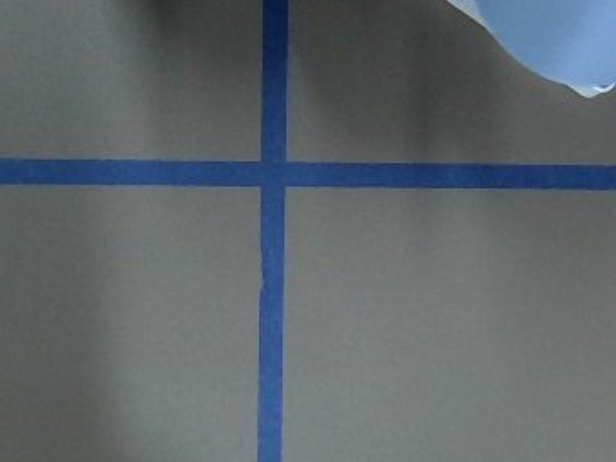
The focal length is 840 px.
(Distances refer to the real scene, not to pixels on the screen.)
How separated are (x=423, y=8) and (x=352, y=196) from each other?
0.080m

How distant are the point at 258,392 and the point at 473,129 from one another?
13.9cm

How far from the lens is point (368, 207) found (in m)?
0.345

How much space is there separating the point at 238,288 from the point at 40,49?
0.122 m

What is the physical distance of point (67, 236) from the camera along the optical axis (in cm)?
33.6

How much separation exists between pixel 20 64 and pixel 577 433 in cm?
27.4

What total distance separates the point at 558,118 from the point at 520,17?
0.090 m

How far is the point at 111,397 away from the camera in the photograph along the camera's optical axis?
1.107 feet

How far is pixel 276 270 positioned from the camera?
34.2 cm

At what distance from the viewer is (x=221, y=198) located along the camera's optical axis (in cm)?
34.0

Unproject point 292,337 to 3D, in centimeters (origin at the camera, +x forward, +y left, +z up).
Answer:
(34.3, 0.6, -4.4)

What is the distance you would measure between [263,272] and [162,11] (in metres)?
0.111

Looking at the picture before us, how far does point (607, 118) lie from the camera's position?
1.154ft

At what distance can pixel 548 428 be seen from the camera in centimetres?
35.1

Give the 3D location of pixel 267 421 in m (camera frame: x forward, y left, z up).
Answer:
(0.342, 0.017, -0.079)

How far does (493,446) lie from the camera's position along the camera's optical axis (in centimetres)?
34.9

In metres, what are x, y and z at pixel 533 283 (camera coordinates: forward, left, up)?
(0.350, -0.094, -0.022)

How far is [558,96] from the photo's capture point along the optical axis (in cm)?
35.0
